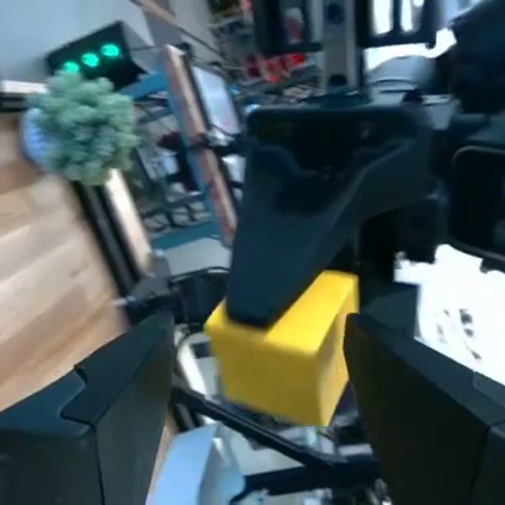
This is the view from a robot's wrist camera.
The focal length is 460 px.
Input: How far is the yellow block displaced sideways from the gripper fingers, in centimetres? Positive means right.
Output: 0.3
